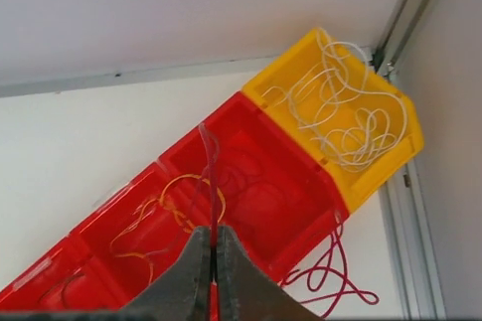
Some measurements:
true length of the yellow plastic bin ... 18.2 centimeters
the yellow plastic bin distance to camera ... 53.4 centimeters
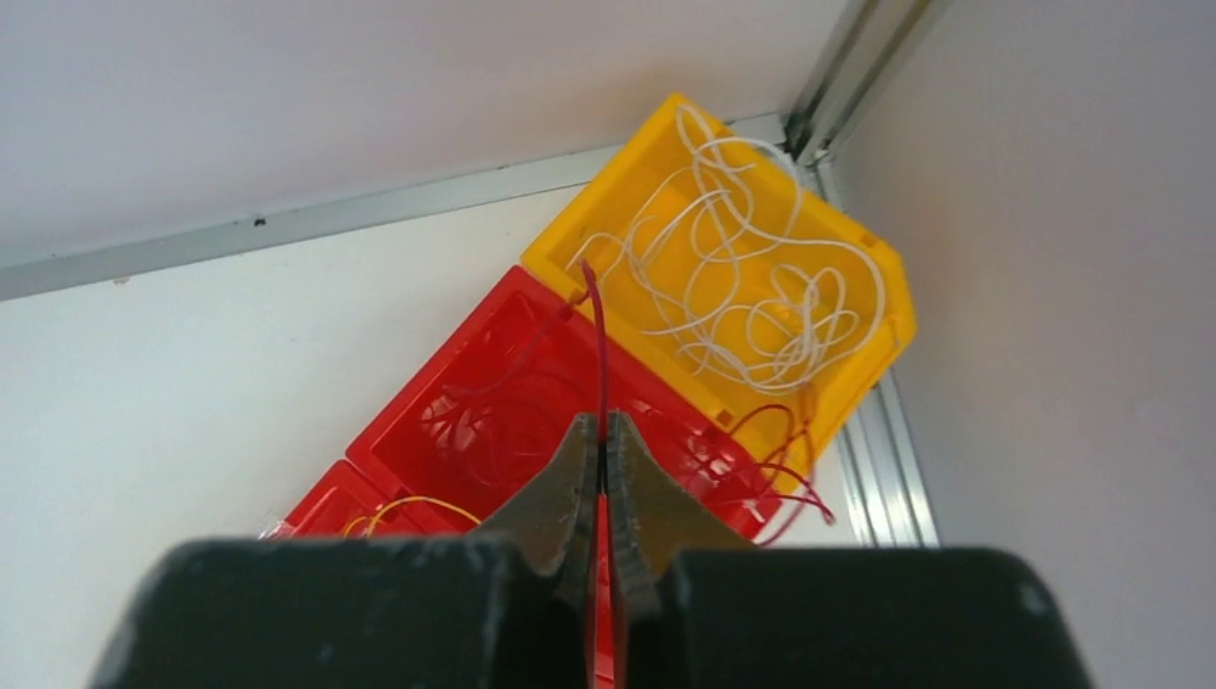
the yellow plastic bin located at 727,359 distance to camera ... 36.1 centimeters
